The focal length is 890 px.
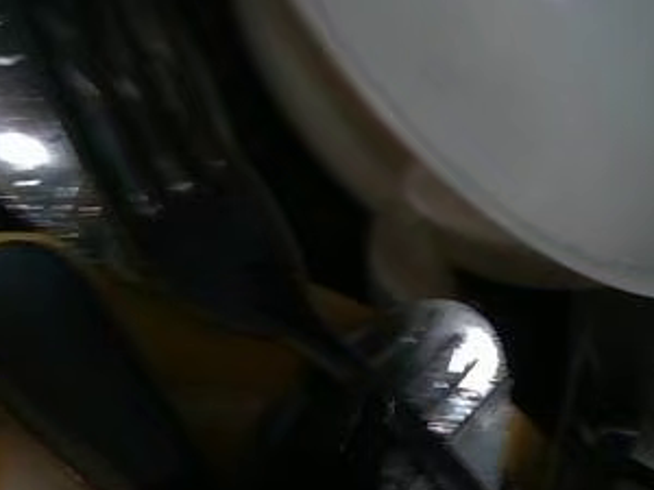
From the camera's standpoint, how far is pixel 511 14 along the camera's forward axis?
0.699 feet

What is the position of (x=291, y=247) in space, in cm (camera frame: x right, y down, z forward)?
(-0.4, 0.0, 12.0)

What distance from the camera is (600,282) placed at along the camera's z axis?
5.09 inches

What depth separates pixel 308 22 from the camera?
124mm

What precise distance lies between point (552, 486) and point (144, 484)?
0.055 m

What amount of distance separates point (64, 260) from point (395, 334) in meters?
0.041

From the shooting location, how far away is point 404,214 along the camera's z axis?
0.451 feet

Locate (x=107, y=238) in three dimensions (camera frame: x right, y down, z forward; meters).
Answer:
(-0.027, -0.001, 0.119)

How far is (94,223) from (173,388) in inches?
0.92

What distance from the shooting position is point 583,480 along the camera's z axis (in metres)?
0.121

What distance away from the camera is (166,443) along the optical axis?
4.12 inches

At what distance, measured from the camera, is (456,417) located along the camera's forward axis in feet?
0.368

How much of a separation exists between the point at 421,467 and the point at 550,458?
0.096 feet

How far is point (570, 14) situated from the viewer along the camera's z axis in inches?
8.81

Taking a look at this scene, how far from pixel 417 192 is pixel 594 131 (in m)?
0.096

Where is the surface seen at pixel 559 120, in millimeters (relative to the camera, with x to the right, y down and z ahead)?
(51, -28, 193)

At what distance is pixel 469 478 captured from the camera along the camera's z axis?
4.02 inches
